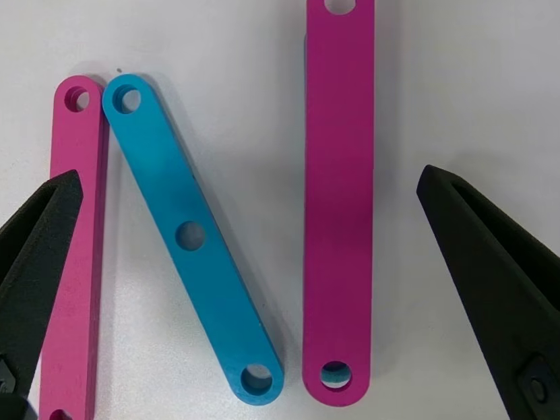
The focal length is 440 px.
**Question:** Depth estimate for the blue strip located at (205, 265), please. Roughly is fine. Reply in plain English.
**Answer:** The blue strip located at (205, 265) lies at roughly 142 mm from the camera.

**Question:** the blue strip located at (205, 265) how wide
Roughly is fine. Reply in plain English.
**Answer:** The real width of the blue strip located at (205, 265) is roughly 18 mm.

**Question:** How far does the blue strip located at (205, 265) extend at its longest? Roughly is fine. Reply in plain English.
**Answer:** The physical length of the blue strip located at (205, 265) comes to roughly 116 mm.

